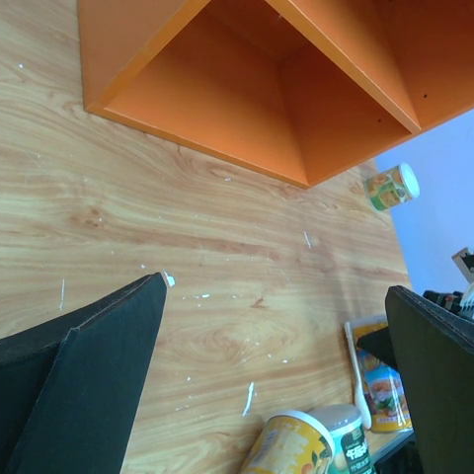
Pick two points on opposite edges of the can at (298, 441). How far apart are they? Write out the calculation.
True span ≈ 6.6 cm
Opposite edges: (256, 441), (332, 441)
Span in pixels = 332 - 256 = 76 px
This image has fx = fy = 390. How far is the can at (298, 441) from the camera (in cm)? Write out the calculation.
Distance = focal length * true span / span in pixels = 390 * 6.6 / 76 = 33.9 cm
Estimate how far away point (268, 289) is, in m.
0.446
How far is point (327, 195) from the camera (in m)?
0.653
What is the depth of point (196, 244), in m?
0.382
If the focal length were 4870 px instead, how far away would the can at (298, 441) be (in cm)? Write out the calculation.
Distance = focal length * true span / span in pixels = 4870 * 6.6 / 76 = 422.9 cm
